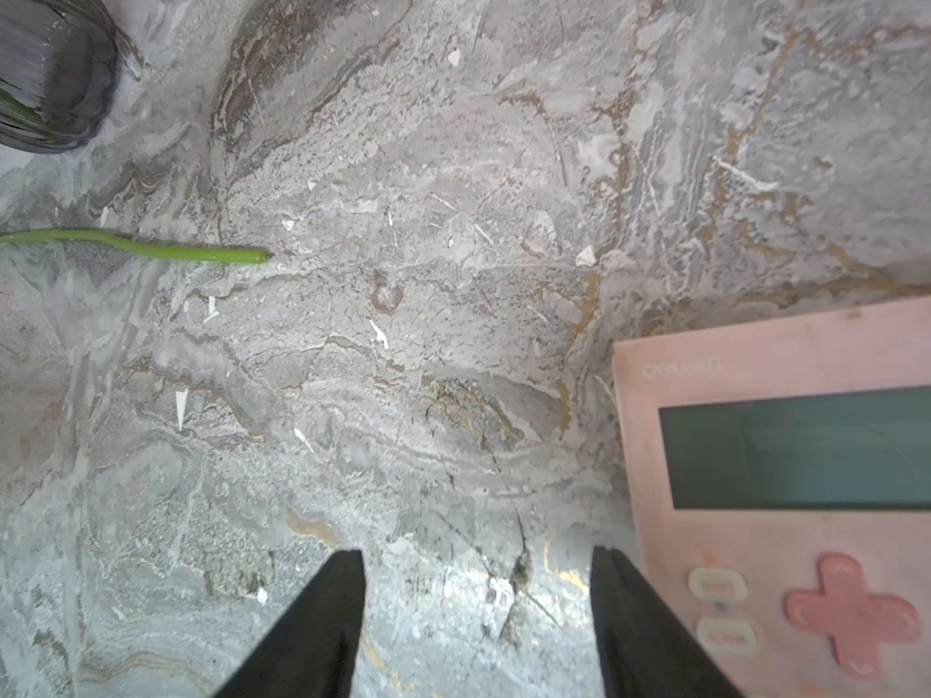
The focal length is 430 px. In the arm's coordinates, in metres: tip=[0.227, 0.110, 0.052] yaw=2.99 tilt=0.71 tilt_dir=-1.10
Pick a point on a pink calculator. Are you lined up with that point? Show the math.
Pink calculator: pixel (856, 496)
Going straight down, the gripper lands at: (549, 511)
Gap right in the picture ≈ 0.073 m
Gap up in the picture ≈ 0.016 m
Picture right, in the arm's axes = (cos(yaw), sin(yaw)) = (cos(2.99), sin(2.99)) = (-0.989, 0.151)
Picture up, in the arm's axes = (-sin(yaw), cos(yaw)) = (-0.151, -0.989)
Move = gap right * picture right + gap up * picture up = 0.073 * (-0.989, 0.151) + 0.016 * (-0.151, -0.989) = (-0.075, -0.005) m
Target = tip + move = (0.227, 0.110) + (-0.075, -0.005) = (0.152, 0.105) m
Distance to move = sqrt((-0.075)^2 + (-0.005)^2) = 0.075 m
Lined up (within 0.02 m)? 0.075 >= 0.02, so no
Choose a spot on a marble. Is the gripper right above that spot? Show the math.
Marble: pixel (536, 150)
Going straight down, the gripper lands at: (549, 511)
Gap right in the picture ≈ -0.003 m
Gap up in the picture ≈ 0.110 m
Picture right, in the arm's axes = (cos(yaw), sin(yaw)) = (cos(2.99), sin(2.99)) = (-0.989, 0.151)
Picture up, in the arm's axes = (-sin(yaw), cos(yaw)) = (-0.151, -0.989)
Move = gap right * picture right + gap up * picture up = -0.003 * (-0.989, 0.151) + 0.110 * (-0.151, -0.989) = (-0.014, -0.109) m
Target = tip + move = (0.227, 0.110) + (-0.014, -0.109) = (0.213, 0.001) m
Distance to move = sqrt((-0.014)^2 + (-0.109)^2) = 0.110 m
Lined up (within 0.02 m)? 0.110 >= 0.02, so no
